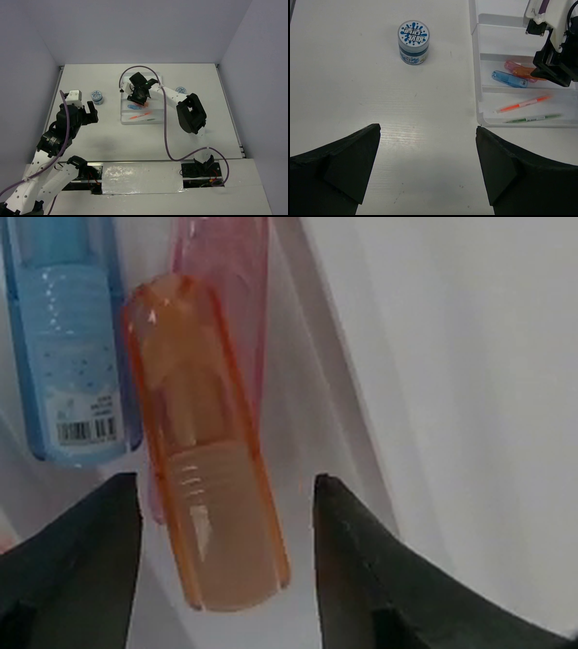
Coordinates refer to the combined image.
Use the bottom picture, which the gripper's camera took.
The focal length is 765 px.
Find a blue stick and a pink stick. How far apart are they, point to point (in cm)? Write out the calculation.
Blue stick: pixel (59, 283), depth ~ 15.8 cm
Pink stick: pixel (221, 244), depth ~ 16.5 cm
Gap in the image plane ~ 3.5 cm
Depth gap = 16.5 - 15.8 = 0.7 cm
Straight-line distance = sqrt(gap in the image plane**2 + depth gap**2) = sqrt(3.5**2 + 0.7**2) = 3.6 cm
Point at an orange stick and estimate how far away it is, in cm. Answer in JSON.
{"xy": [204, 458], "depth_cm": 17.0}
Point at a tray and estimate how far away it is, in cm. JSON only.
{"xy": [489, 225], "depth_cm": 18.8}
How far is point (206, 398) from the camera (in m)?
0.166
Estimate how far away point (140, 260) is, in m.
0.173
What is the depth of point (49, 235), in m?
0.155
